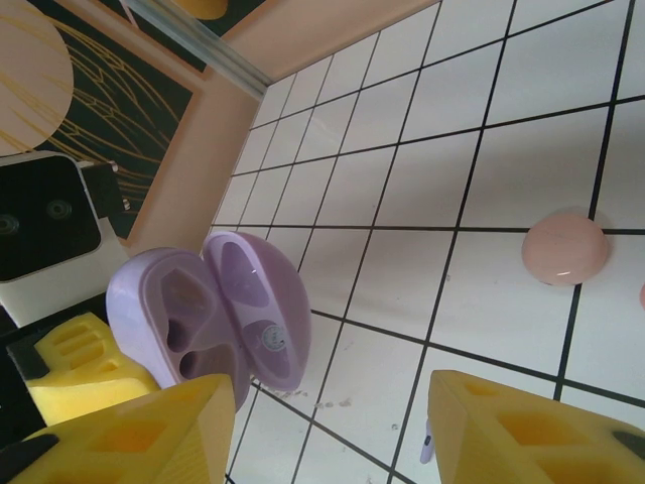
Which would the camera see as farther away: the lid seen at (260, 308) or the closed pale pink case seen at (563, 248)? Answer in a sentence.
I think the closed pale pink case.

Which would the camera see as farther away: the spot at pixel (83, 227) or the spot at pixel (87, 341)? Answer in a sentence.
I think the spot at pixel (83, 227).

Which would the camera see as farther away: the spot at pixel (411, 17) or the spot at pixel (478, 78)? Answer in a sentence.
I think the spot at pixel (411, 17).

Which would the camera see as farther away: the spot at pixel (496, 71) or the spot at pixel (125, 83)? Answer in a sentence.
I think the spot at pixel (125, 83).

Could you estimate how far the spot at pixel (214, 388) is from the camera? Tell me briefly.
Somewhere near 81 millimeters.

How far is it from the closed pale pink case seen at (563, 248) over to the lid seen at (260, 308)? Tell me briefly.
Around 225 millimeters.

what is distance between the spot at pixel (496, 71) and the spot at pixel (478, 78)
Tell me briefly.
~18 millimeters

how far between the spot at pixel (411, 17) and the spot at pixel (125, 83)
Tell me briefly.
495 millimeters

